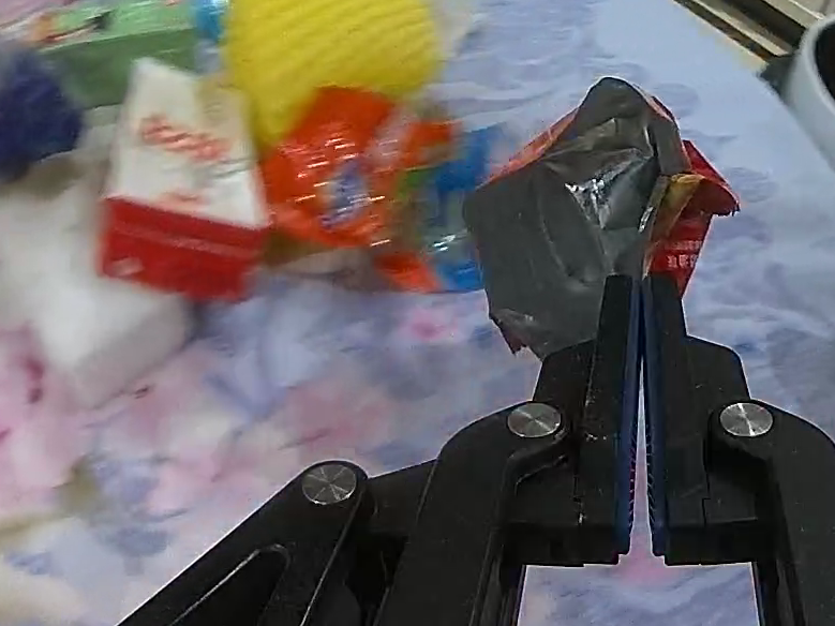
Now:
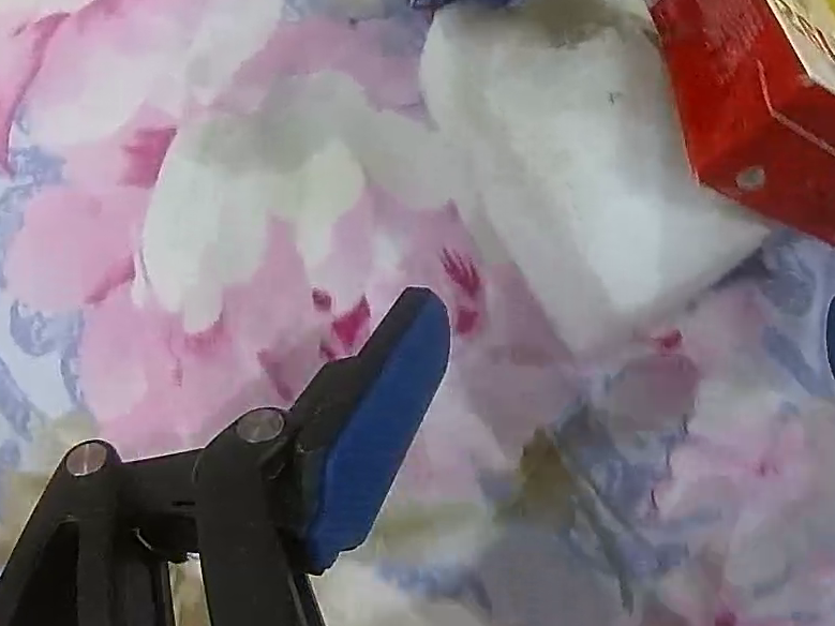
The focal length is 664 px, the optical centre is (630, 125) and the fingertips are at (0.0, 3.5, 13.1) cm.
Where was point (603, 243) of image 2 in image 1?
[55, 329]
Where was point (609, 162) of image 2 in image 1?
[64, 273]
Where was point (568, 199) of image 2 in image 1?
[39, 304]
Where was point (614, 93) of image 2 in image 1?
[71, 226]
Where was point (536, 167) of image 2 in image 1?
[24, 286]
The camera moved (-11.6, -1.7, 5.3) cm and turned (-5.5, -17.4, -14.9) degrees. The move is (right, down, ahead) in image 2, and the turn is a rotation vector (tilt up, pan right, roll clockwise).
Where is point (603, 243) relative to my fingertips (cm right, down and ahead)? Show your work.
Same point in image 1: (55, 329)
Lens distortion: too large to triangulate
Depth ≈ 11.8 cm
Right of the camera = (x - centre x) × depth / focal length = (603 - 630) × 11.8 / 664 = -0.5 cm
Down from the camera = (y - centre y) × depth / focal length = (243 - 125) × 11.8 / 664 = 2.1 cm
From the fingertips = (right, down, depth) - fingertips = (-0.5, 2.1, 11.8) - (0.0, 3.5, 13.1) = (-0.5, -1.4, -1.3) cm
Would closing now pinch that exact spot? maybe
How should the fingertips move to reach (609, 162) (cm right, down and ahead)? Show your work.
Same point in image 1: (64, 273)
Lens distortion: too large to triangulate
Depth ≈ 12.6 cm
Right of the camera = (x - centre x) × depth / focal length = (609 - 630) × 12.6 / 664 = -0.4 cm
Down from the camera = (y - centre y) × depth / focal length = (162 - 125) × 12.6 / 664 = 0.7 cm
From the fingertips = (right, down, depth) - fingertips = (-0.4, 0.7, 12.6) - (0.0, 3.5, 13.1) = (-0.4, -2.8, -0.5) cm
Would closing now pinch that exact spot? no
